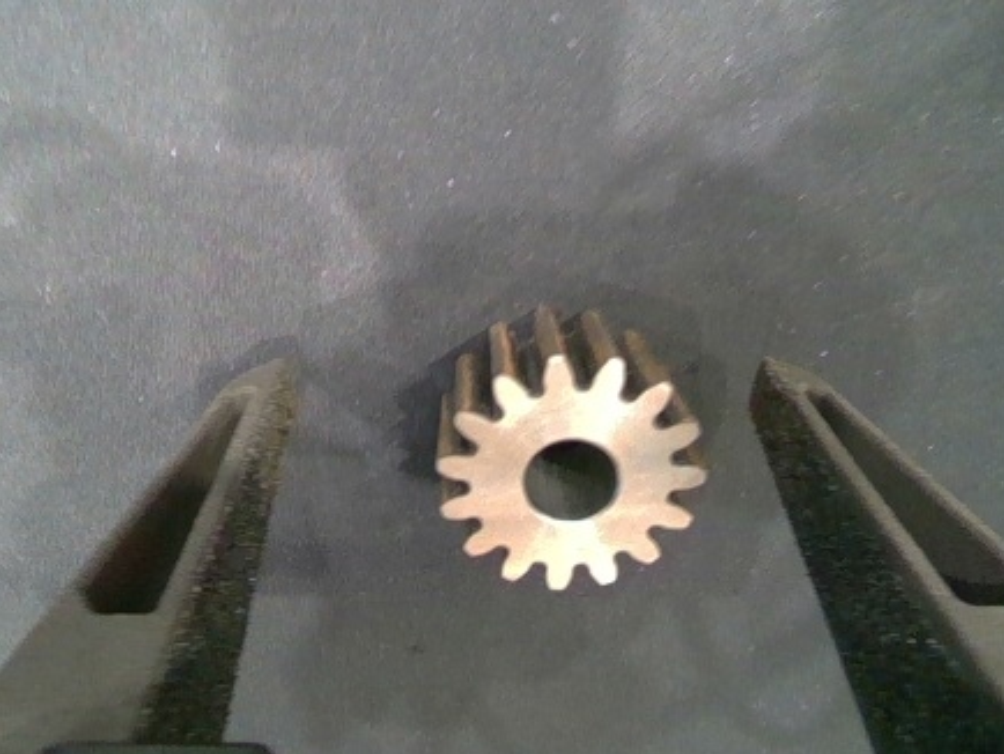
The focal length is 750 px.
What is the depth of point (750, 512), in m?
0.149
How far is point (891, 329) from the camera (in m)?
0.132
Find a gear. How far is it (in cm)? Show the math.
Position in the image: (526, 419)
Edge pixels: (437, 460), (697, 433)
Size in the image = √((697 − 437)² + (460 − 433)²) = 261 px
Actual size ≈ 3.9 cm
Depth = focal length × actual size ÷ size in the image = 750 × 3.9 ÷ 261 = 11.2 cm
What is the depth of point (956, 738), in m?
0.073
